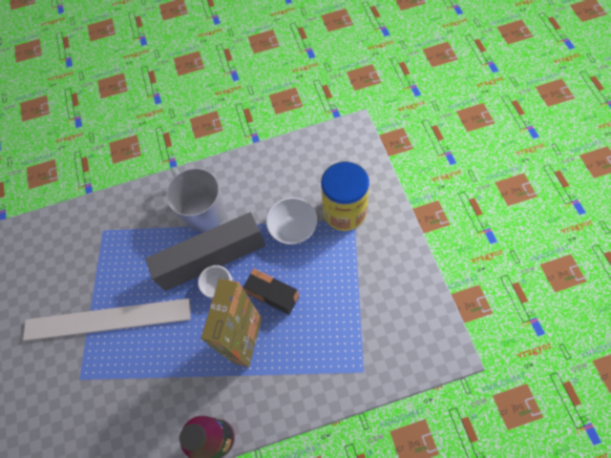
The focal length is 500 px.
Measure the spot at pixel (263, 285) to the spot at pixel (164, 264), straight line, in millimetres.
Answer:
156
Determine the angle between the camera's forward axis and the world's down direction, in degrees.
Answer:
24
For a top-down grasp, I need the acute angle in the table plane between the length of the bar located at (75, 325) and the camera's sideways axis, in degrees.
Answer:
6
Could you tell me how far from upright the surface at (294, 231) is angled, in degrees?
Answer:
90
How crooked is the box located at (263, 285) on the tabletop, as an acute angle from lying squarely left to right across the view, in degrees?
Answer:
27
